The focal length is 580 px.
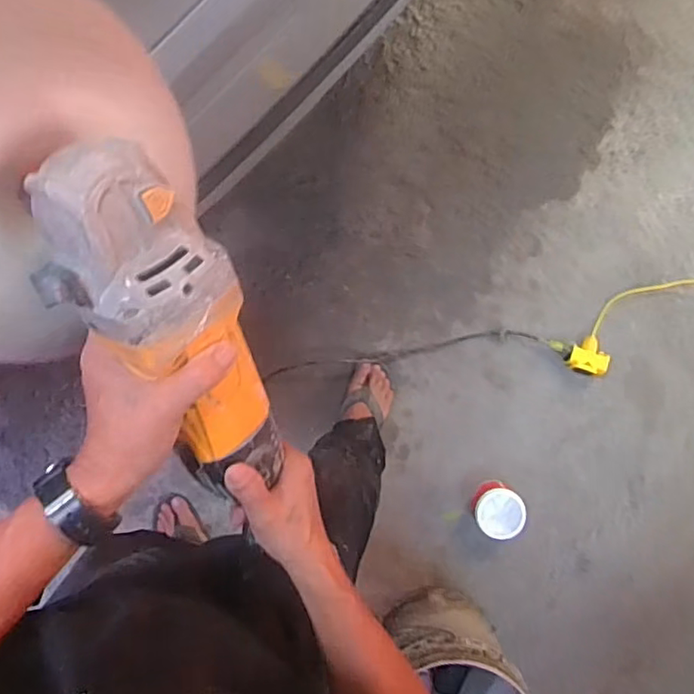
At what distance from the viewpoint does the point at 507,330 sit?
1297 millimetres

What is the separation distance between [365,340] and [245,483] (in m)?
0.877

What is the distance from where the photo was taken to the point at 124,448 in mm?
374

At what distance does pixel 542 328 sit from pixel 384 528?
0.569m

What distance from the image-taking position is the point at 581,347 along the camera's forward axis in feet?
4.160

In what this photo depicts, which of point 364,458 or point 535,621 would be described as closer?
point 364,458

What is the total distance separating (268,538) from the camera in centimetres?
46.9

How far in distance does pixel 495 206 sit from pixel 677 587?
92.6cm

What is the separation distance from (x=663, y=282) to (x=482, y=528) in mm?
654

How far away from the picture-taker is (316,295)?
1325 millimetres

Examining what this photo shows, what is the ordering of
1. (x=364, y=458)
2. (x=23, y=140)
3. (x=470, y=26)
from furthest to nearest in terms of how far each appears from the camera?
(x=470, y=26), (x=364, y=458), (x=23, y=140)

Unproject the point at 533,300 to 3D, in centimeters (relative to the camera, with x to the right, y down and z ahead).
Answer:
(41.2, -10.2, 129.3)

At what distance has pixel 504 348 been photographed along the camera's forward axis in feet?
4.283

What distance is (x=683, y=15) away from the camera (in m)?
1.259

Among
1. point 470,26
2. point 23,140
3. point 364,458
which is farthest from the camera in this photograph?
point 470,26

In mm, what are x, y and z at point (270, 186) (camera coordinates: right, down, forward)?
(-173, -363, 1309)

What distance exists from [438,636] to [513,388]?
0.539 metres

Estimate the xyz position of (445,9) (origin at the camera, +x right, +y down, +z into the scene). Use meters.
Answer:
(0.212, -0.730, 1.255)

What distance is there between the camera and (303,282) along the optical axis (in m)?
1.328

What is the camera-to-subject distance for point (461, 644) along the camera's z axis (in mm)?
1034

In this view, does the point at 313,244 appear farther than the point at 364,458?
Yes

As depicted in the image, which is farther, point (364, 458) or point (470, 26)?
point (470, 26)

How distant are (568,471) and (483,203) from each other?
24.63 inches
